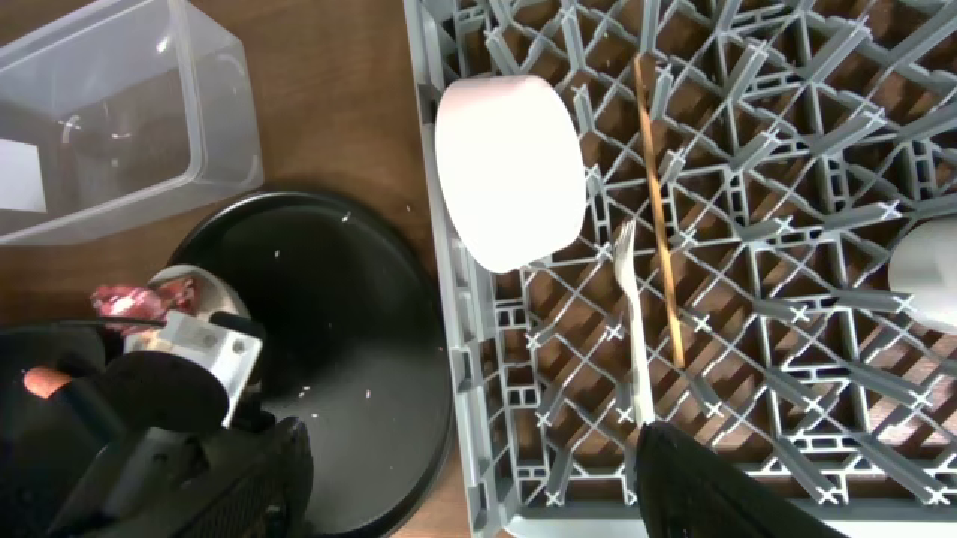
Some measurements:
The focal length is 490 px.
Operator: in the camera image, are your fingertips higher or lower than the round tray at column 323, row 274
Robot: Lower
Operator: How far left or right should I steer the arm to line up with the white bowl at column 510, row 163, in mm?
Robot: Right by 17 millimeters
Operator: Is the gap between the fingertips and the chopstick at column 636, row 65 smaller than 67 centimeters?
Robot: Yes
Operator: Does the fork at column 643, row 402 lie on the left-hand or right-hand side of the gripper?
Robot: Right
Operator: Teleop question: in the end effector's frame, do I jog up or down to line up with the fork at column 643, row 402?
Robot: Down
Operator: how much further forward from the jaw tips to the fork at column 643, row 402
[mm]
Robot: Approx. 221 millimeters
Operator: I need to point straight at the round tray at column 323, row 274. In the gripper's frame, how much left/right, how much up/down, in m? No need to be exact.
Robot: Left by 0.15 meters, down by 0.13 meters
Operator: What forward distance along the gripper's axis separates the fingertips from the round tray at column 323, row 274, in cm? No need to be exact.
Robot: Approx. 36 centimeters
